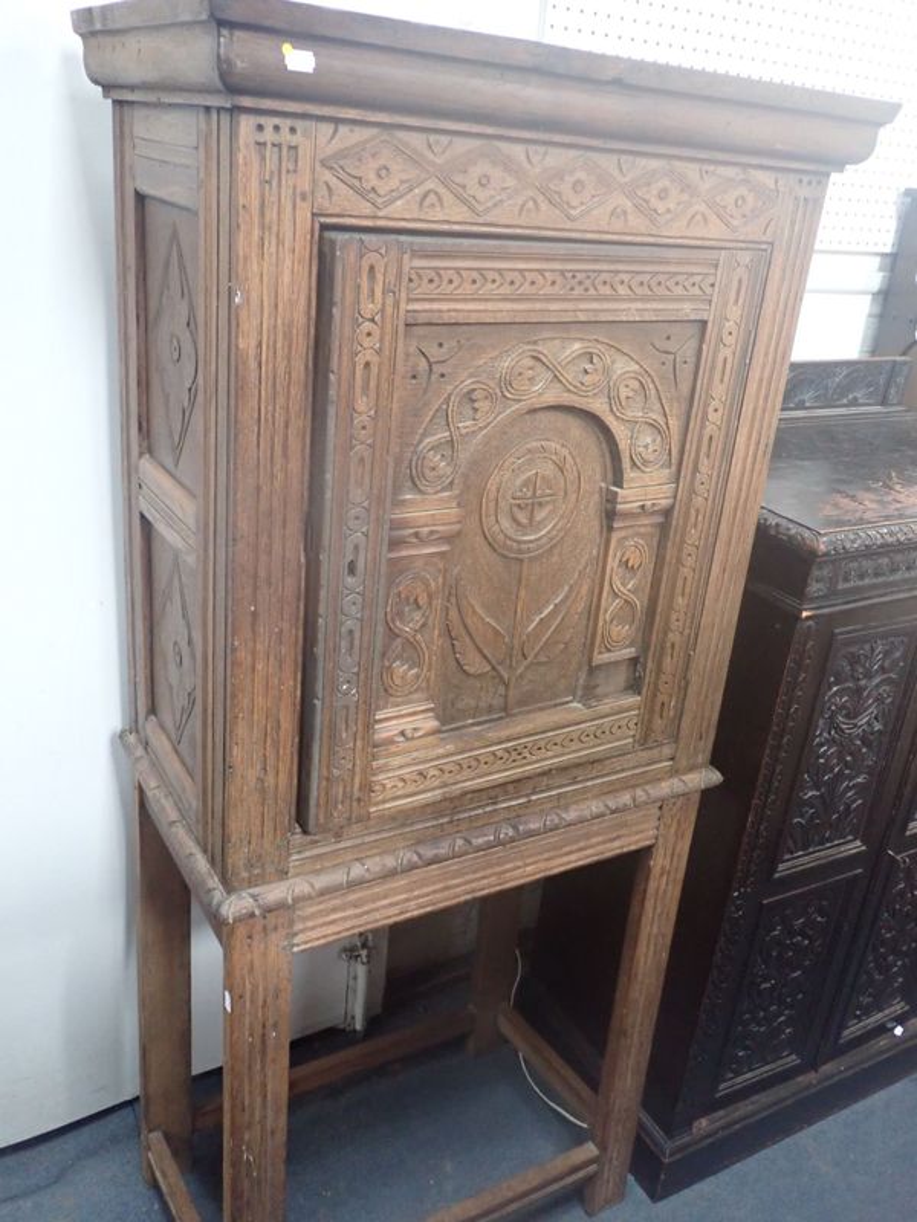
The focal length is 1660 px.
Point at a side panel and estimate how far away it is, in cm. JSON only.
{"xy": [171, 434], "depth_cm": 209.9}
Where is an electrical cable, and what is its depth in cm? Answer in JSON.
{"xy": [526, 1068], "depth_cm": 312.2}
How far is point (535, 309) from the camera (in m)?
2.000
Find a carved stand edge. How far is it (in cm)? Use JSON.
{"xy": [369, 868], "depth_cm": 215.4}
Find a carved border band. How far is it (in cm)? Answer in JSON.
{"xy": [700, 491], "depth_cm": 224.1}
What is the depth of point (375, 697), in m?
2.079
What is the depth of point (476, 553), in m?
2.107
